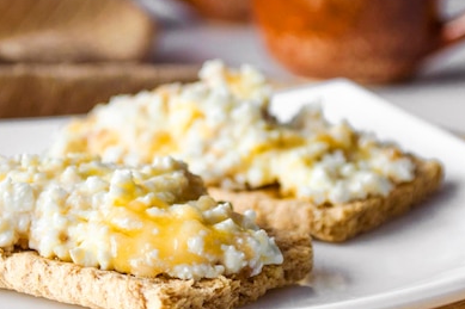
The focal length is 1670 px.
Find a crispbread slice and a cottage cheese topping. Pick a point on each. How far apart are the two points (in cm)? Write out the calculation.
Crispbread slice: pixel (335, 214), depth ≈ 46.2 cm
Cottage cheese topping: pixel (77, 214), depth ≈ 42.5 cm
Difference in the image plane ≈ 6.9 cm
Depth difference = 46.2 − 42.5 = 3.7 cm
Straight-line distance = √(difference in the image plane² + depth difference²) = √(6.9² + 3.7²) = 7.8 cm
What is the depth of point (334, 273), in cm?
44.4
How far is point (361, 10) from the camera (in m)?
0.644
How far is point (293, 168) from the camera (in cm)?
47.0
